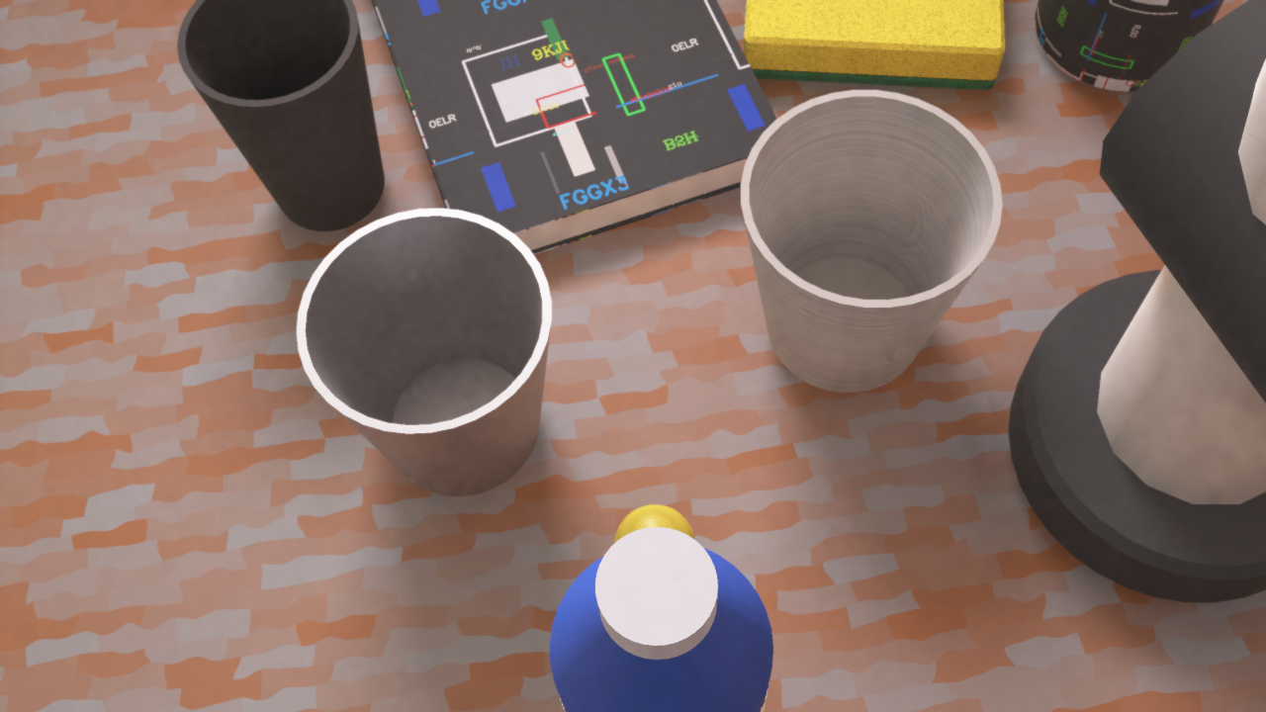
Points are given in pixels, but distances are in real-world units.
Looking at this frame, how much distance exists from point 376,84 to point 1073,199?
1.038 ft

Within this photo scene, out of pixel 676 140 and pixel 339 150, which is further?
pixel 676 140

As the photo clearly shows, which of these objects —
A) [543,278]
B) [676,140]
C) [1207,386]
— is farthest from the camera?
[676,140]

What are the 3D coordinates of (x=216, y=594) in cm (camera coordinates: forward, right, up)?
(53.6, -16.0, -9.2)

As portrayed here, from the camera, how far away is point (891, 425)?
1.827 ft

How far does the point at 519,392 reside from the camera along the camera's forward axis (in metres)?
0.473

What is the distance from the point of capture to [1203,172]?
38.0 cm

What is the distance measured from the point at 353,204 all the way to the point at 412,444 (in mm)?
159

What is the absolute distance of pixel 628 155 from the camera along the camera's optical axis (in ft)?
1.950

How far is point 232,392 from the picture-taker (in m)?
0.575

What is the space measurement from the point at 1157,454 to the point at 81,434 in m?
0.416

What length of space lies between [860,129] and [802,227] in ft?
0.178

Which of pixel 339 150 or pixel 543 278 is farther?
pixel 339 150

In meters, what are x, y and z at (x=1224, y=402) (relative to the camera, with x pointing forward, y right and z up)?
(0.438, 0.186, -0.015)

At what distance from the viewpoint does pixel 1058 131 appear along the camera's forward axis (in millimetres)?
618

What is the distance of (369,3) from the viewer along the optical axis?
666 mm

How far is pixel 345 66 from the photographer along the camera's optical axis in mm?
522
